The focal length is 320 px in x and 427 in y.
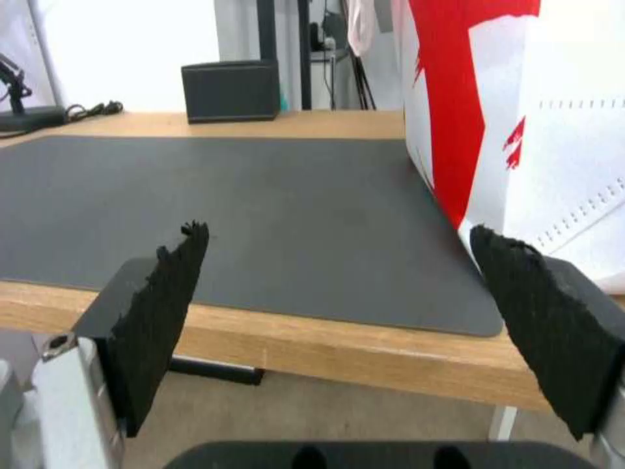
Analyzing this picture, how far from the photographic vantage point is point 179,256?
0.110m

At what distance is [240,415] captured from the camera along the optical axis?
1.150 m

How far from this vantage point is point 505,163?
0.196m

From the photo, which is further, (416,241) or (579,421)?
(416,241)

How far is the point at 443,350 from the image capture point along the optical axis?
182 mm

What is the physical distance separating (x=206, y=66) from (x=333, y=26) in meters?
1.798

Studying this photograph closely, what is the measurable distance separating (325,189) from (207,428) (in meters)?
1.001

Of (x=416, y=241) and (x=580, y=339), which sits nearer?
(x=580, y=339)

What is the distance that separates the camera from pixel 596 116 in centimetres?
18.0

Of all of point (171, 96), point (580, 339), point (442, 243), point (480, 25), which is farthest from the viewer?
point (171, 96)

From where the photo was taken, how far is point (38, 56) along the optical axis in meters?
0.889

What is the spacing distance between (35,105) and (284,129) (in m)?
0.825

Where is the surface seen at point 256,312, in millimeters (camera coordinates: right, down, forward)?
(-39, 37, 212)

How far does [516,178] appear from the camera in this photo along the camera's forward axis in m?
0.196

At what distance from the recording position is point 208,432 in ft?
3.634

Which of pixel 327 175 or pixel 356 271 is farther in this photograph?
pixel 327 175

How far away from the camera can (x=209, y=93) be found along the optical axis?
70.5 centimetres

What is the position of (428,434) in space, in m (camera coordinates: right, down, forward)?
(0.383, 0.501, 1.081)

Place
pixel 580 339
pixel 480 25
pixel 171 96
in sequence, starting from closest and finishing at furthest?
pixel 580 339
pixel 480 25
pixel 171 96

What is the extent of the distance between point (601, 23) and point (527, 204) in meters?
0.078

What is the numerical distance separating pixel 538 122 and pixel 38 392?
0.234 m

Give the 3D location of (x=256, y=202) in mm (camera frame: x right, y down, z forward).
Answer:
(-65, -28, 351)

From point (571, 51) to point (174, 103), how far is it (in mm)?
924
